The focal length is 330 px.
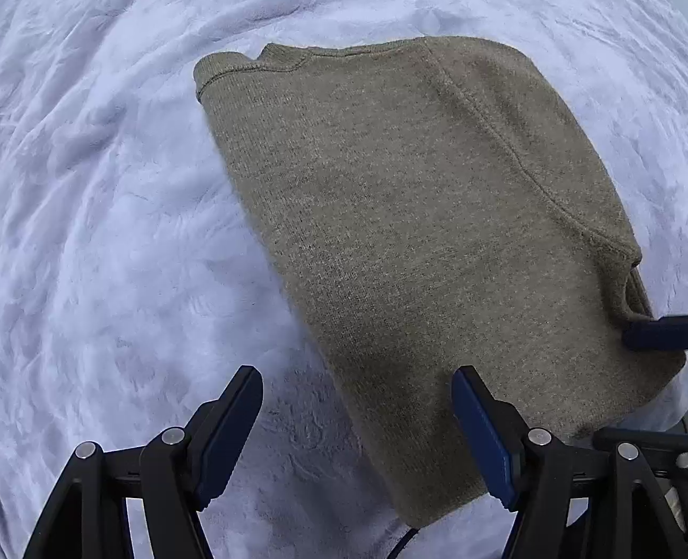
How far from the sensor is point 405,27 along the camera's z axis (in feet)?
0.678

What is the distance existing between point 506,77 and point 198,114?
21.9 cm

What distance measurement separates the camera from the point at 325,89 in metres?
0.177

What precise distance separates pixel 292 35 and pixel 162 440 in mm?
267

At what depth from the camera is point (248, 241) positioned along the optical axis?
0.620 feet

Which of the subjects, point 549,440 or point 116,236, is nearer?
point 549,440

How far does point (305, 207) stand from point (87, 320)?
17.7cm

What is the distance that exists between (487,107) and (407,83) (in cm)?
5.4

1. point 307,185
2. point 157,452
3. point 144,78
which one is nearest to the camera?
point 157,452

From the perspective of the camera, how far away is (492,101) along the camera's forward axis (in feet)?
0.581

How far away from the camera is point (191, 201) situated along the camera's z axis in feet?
0.617

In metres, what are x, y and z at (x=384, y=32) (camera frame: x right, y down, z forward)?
(0.030, -0.199, 0.206)

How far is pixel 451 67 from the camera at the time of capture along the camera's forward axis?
0.180 m

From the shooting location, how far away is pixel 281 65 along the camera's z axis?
7.08 inches

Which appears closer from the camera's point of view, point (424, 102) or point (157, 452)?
point (157, 452)

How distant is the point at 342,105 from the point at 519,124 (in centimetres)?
11.6

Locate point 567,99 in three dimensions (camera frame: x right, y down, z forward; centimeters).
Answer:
(20.1, -16.6, 21.1)

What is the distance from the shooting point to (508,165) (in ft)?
0.552

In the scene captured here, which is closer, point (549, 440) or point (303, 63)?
point (549, 440)

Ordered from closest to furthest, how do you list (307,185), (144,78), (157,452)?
1. (157,452)
2. (307,185)
3. (144,78)

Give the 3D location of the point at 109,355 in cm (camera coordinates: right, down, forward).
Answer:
(-16.1, 5.1, 17.8)

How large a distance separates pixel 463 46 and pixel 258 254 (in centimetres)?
21.2

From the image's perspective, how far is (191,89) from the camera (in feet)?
0.621
